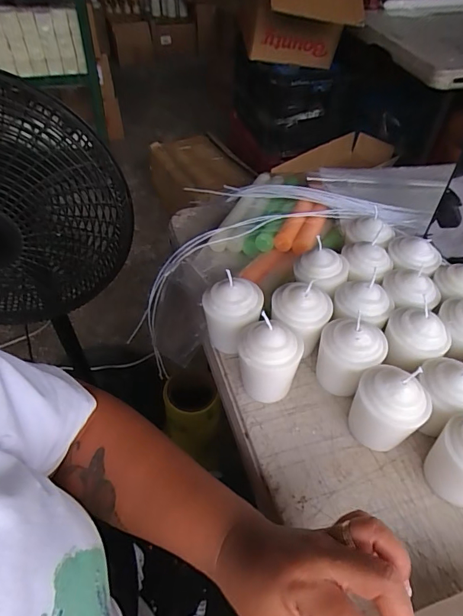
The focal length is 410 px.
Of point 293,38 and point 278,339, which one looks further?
point 293,38

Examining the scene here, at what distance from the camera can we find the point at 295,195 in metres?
0.558

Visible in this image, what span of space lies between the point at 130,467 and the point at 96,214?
0.439m

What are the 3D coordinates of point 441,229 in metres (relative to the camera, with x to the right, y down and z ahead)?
(0.246, -0.092, 0.485)

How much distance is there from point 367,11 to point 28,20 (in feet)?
4.033

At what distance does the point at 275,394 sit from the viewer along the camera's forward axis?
37.8 cm

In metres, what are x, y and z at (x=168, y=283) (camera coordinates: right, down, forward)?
(-0.083, -0.032, 0.545)

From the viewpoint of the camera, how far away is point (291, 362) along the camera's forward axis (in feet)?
1.154

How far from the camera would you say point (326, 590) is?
22.6 cm

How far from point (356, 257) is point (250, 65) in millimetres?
1410

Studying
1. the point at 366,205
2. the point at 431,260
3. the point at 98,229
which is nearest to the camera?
the point at 431,260

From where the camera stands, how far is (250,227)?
0.525 metres

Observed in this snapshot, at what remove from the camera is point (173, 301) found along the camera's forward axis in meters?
0.532

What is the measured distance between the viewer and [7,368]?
263 mm

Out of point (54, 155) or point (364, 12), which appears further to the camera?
point (364, 12)

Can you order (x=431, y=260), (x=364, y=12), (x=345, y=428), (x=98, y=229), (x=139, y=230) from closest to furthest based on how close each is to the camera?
(x=345, y=428)
(x=431, y=260)
(x=98, y=229)
(x=364, y=12)
(x=139, y=230)

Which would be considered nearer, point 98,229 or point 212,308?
point 212,308

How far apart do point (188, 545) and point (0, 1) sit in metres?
1.901

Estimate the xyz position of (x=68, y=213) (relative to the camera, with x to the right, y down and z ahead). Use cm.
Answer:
(-24.6, -14.3, 62.7)

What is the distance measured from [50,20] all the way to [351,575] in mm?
1939

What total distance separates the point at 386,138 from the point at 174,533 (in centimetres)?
160.3

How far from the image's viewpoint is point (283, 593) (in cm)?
23.2

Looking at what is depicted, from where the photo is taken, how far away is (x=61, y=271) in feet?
2.312
